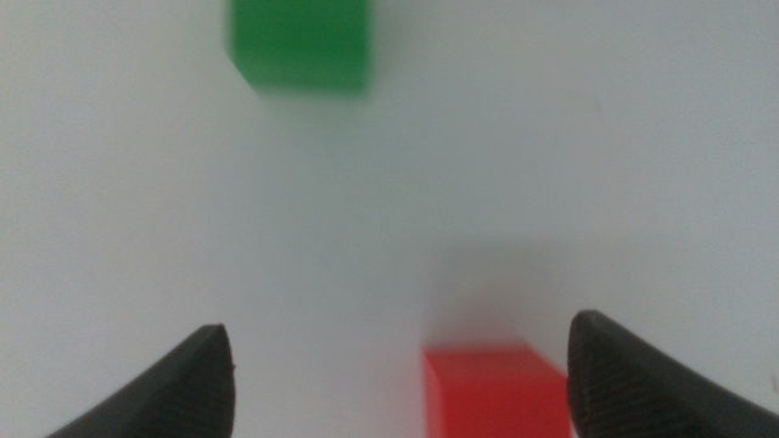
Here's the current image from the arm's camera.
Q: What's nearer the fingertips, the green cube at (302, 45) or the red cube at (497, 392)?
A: the red cube
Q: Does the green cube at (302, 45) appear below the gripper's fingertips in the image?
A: no
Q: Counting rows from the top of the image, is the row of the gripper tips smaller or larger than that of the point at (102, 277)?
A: larger
